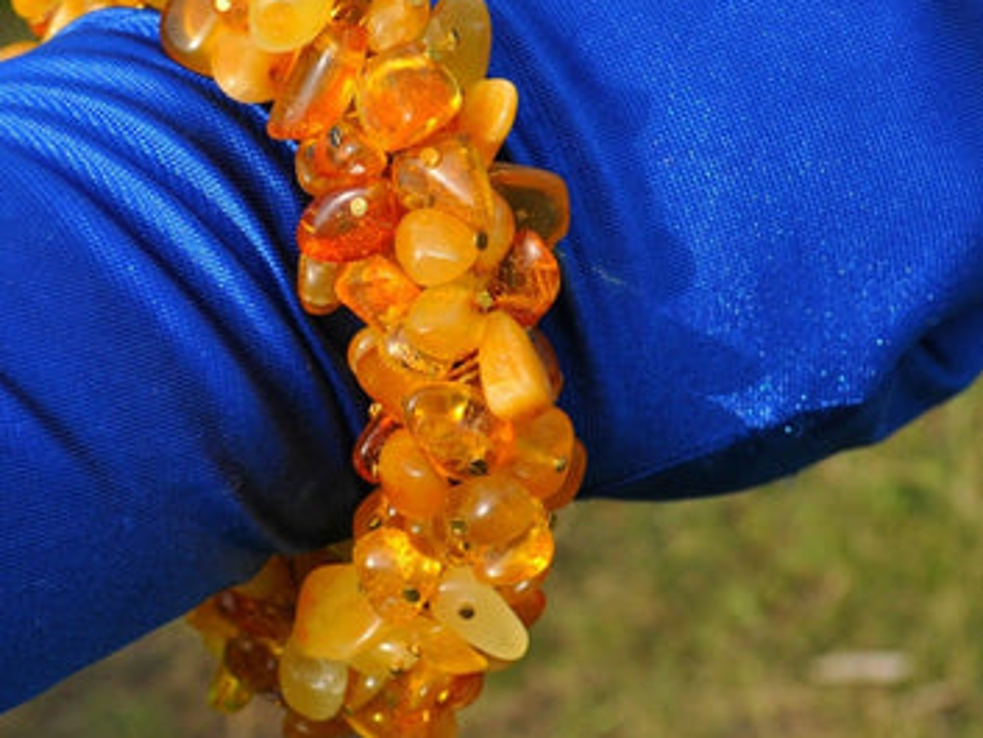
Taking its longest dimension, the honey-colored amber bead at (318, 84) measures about 0.012 m.
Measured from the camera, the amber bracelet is 0.221 m away.
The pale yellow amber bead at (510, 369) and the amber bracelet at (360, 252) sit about 0.017 m from each other.
